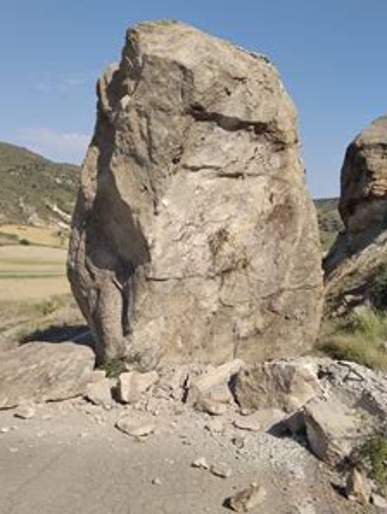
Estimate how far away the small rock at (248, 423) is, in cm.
722.7
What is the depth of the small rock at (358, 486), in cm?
562.9
